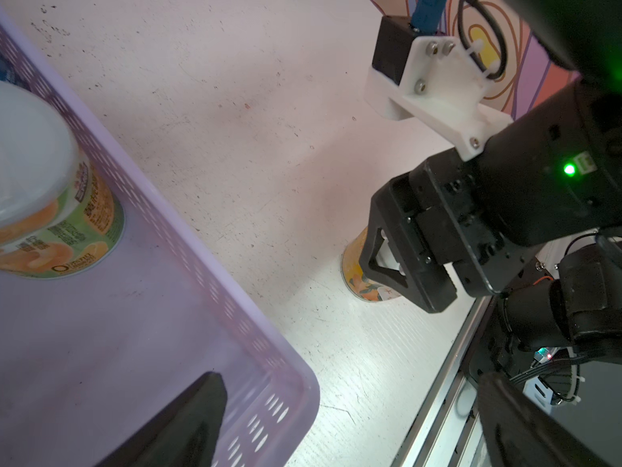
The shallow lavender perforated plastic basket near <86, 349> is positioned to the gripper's left.
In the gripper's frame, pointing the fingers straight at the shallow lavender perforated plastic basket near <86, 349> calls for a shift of 170 mm left and 51 mm down.
